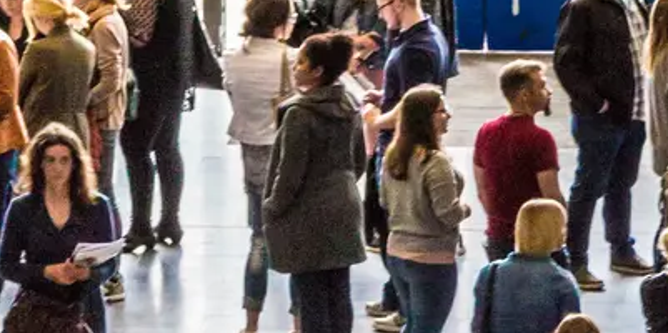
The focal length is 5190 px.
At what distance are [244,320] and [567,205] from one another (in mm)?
1726

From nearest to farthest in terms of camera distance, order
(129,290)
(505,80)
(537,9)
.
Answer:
1. (505,80)
2. (129,290)
3. (537,9)

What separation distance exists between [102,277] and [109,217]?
0.21 meters

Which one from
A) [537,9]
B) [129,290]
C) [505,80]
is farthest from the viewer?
[537,9]

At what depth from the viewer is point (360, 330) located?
2303 cm

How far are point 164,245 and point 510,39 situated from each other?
27.7 feet

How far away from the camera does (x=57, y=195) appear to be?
17.9 metres

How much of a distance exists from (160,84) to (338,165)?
152 inches

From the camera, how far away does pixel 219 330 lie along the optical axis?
75.6ft

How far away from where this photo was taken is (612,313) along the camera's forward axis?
23.2m

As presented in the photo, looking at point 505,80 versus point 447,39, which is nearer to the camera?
point 505,80

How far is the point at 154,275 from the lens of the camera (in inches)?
973

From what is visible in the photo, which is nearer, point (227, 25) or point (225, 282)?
point (225, 282)

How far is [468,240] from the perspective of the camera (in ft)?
84.7

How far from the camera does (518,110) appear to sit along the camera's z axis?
20.3 m

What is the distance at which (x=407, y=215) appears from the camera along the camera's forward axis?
19583 millimetres

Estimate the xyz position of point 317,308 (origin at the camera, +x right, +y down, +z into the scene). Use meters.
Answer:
(-0.07, 0.57, 20.73)

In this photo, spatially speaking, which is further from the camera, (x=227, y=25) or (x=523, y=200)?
(x=227, y=25)

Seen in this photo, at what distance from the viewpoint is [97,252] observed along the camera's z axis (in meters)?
17.7

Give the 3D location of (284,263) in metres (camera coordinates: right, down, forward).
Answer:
(-0.20, 0.38, 20.33)

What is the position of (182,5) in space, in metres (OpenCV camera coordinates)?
(-0.70, -0.74, 24.01)

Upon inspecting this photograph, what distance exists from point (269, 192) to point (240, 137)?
1925mm

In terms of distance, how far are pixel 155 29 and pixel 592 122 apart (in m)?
2.07
